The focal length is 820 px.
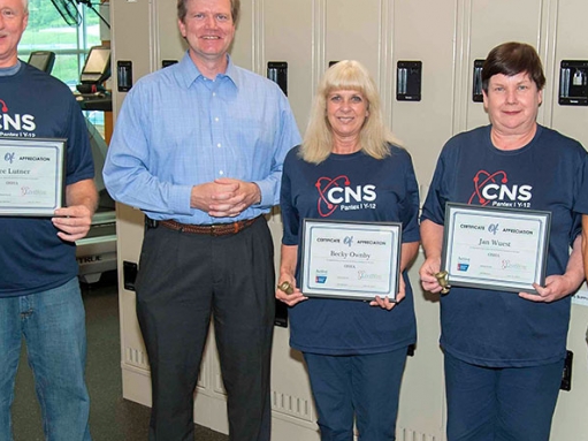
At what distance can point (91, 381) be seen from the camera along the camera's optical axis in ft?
14.7

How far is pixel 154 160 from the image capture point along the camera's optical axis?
280cm

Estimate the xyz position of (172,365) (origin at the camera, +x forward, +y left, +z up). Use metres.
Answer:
(2.83, 0.42, -0.50)

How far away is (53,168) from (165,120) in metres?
0.41

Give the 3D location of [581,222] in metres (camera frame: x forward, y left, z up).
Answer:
(2.38, -0.84, -0.01)

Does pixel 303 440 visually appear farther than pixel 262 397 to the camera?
Yes

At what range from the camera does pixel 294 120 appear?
2.96 m

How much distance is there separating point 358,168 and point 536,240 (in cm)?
58

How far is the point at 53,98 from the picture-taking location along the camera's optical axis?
266 centimetres

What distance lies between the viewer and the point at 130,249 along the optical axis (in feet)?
13.3

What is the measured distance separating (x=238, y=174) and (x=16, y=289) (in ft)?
2.63

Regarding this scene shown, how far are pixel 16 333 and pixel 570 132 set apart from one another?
1920 mm

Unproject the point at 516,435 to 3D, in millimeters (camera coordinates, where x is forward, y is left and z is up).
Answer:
(2474, -682, -660)

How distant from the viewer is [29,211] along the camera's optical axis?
255cm

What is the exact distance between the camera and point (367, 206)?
2.52 metres

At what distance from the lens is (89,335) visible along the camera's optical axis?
211 inches

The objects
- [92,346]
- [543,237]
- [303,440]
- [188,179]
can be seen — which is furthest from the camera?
[92,346]

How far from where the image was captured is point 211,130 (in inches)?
109

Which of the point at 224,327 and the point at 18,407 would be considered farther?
the point at 18,407

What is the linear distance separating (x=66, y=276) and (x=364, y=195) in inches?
39.9

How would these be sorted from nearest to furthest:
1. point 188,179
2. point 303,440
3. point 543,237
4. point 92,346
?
point 543,237 → point 188,179 → point 303,440 → point 92,346

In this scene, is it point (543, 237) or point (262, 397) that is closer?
point (543, 237)

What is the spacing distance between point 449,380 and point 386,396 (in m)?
0.21
